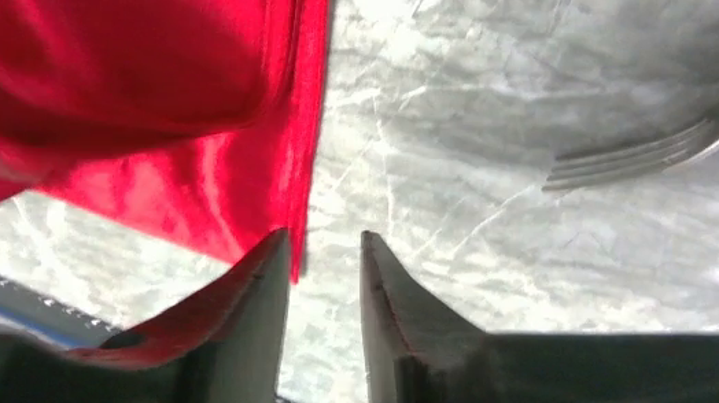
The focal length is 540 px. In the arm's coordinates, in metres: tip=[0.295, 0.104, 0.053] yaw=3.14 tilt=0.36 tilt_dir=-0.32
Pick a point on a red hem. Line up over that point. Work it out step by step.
Red hem: at (306, 58)
Where the gripper would land: (371, 149)
Offset right in the picture ≈ -0.020 m
Offset up in the picture ≈ 0.032 m
Picture right, in the arm's axes = (cos(yaw), sin(yaw)) = (cos(3.14), sin(3.14)) = (-1.000, 0.002)
Picture up, in the arm's axes = (-sin(yaw), cos(yaw)) = (-0.002, -1.000)
Move = offset right × picture right + offset up × picture up = -0.020 × (-1.000, 0.002) + 0.032 × (-0.002, -1.000) = (0.020, -0.032) m
Goal = tip + move = (0.295, 0.104) + (0.020, -0.032) = (0.315, 0.072) m
Length of the move = √(0.020² + (-0.032)²) = 0.038 m
Lined up to begin with (within 0.02 m)? 0.038 ≥ 0.02, so no
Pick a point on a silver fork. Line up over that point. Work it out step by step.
Silver fork: at (655, 152)
Where the gripper would land: (371, 149)
Offset right in the picture ≈ 0.079 m
Offset up in the picture ≈ 0.022 m
Picture right, in the arm's axes = (cos(yaw), sin(yaw)) = (cos(3.14), sin(3.14)) = (-1.000, 0.002)
Picture up, in the arm's axes = (-sin(yaw), cos(yaw)) = (-0.002, -1.000)
Move = offset right × picture right + offset up × picture up = 0.079 × (-1.000, 0.002) + 0.022 × (-0.002, -1.000) = (-0.079, -0.022) m
Goal = tip + move = (0.295, 0.104) + (-0.079, -0.022) = (0.216, 0.082) m
Length of the move = √((-0.079)² + (-0.022)²) = 0.082 m
Lined up to begin with (within 0.02 m)? 0.082 ≥ 0.02, so no
